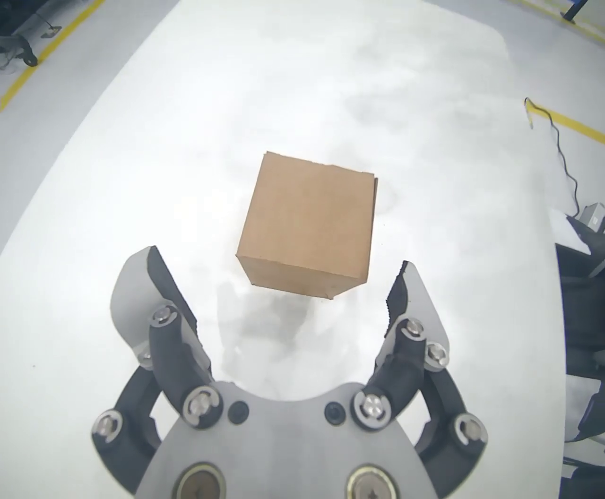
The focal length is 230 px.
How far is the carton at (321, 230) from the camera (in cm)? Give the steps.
Physical size ≈ 7.9 cm
Edge pixels: (247, 215), (371, 241)
Apparent size = √((371 − 247)² + (241 − 215)²) = 127 px
Depth = focal length × physical size ÷ apparent size = 230 × 7.9 ÷ 127 = 14.3 cm
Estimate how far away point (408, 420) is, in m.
0.182
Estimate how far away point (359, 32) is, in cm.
34.0
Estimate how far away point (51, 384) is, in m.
0.170
